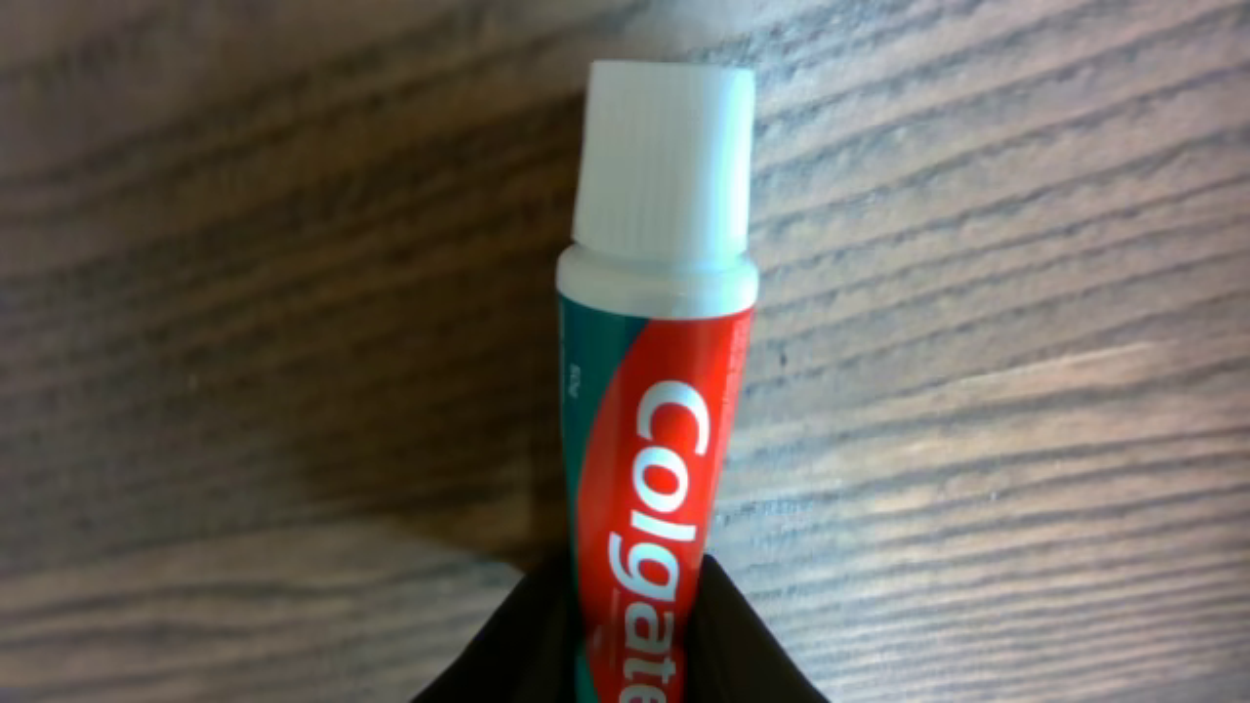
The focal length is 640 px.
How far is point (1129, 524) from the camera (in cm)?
10.6
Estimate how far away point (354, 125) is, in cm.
7.4
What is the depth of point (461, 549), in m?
0.096
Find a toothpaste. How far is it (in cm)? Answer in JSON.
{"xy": [657, 276], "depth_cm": 6.4}
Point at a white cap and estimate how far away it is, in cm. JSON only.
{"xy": [670, 110], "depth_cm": 6.2}
